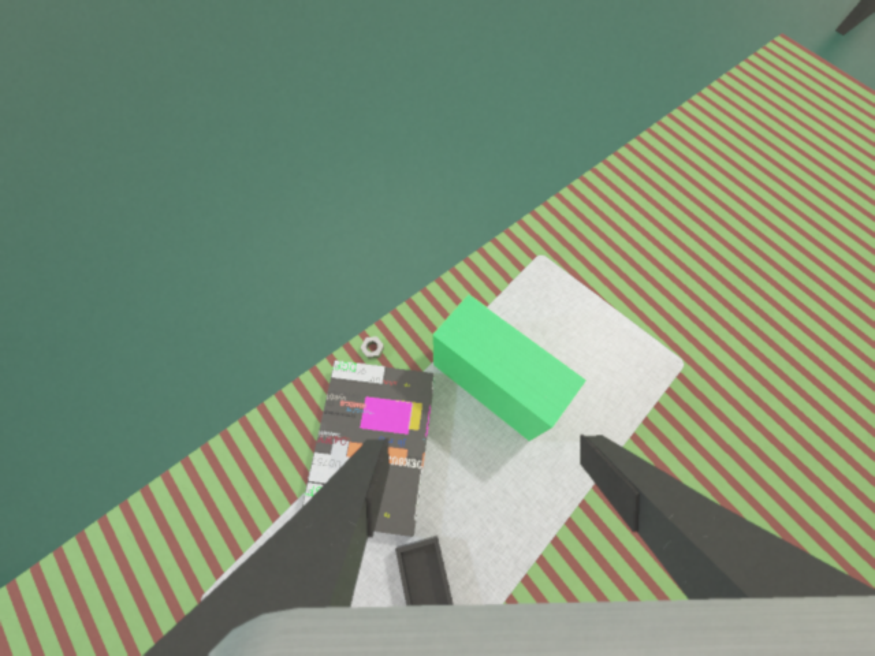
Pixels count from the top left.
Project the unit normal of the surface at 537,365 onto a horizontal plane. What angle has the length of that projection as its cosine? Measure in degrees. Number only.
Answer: 90
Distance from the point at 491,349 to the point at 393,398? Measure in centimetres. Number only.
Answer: 14.7
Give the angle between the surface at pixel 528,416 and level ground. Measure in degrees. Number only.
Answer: 89
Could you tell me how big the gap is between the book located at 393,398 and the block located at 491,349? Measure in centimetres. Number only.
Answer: 1.2
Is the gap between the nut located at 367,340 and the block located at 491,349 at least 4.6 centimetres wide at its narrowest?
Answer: Yes.
